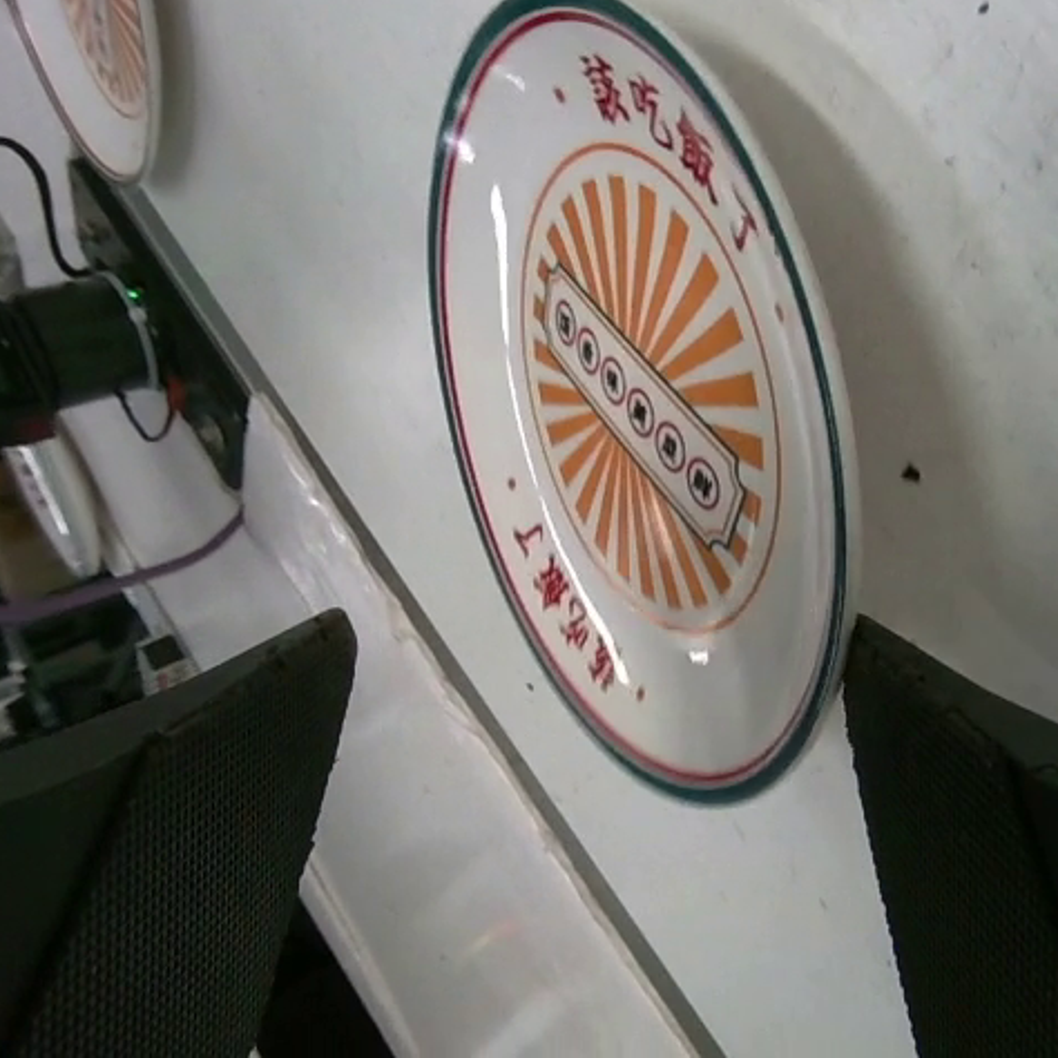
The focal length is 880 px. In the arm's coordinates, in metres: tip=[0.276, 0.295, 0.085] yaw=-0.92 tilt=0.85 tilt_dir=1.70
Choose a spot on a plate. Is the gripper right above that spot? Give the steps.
Plate: at (639, 364)
Going straight down, the gripper lands at: (774, 533)
Error right in the image ≈ -0.048 m
Error up in the image ≈ 0.023 m
Image right, in the arm's axes = (cos(yaw), sin(yaw)) = (cos(-0.92), sin(-0.92)) = (0.606, -0.796)
Image up, in the arm's axes = (-sin(yaw), cos(yaw)) = (0.796, 0.606)
Move = error right · image right + error up · image up = -0.048 · (0.606, -0.796) + 0.023 · (0.796, 0.606) = (-0.011, 0.052) m
Goal = tip + move = (0.276, 0.295) + (-0.011, 0.052) = (0.265, 0.347) m
Length of the move = √((-0.011)² + 0.052²) = 0.053 m
Lined up (within 0.02 m)? 0.053 ≥ 0.02, so no
